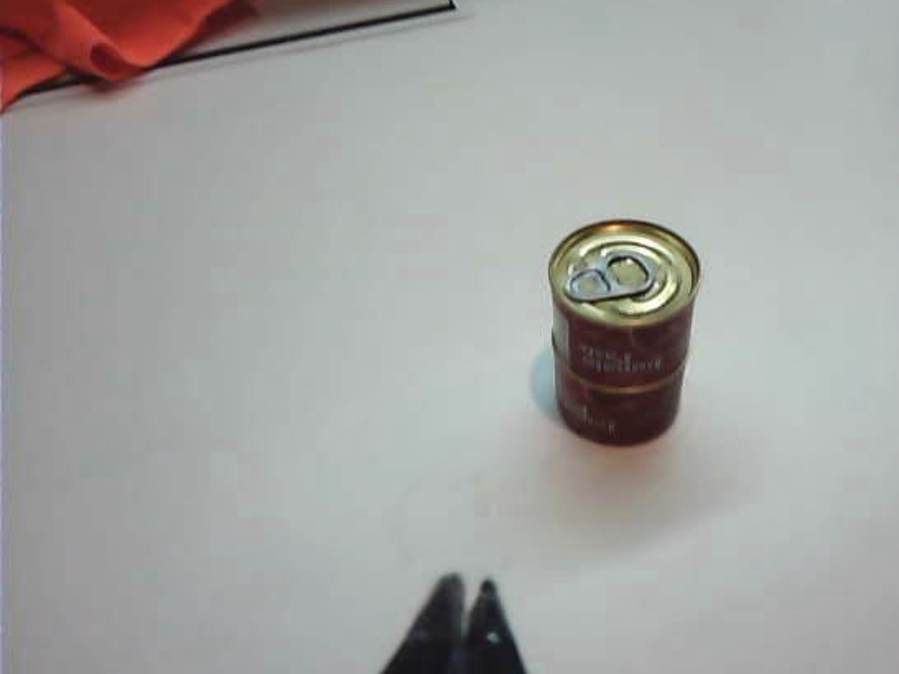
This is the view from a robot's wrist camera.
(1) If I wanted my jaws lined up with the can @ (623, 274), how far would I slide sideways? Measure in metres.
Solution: right by 0.037 m
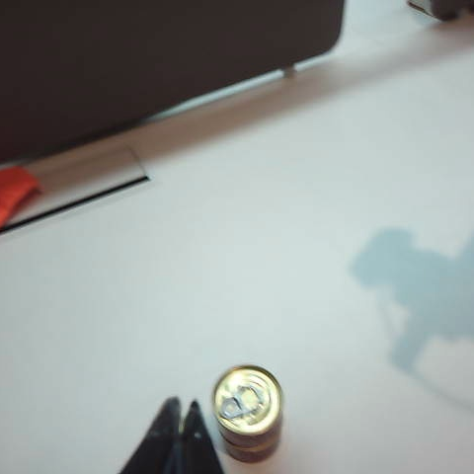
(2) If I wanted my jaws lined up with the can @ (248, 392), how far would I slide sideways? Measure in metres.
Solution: right by 0.024 m
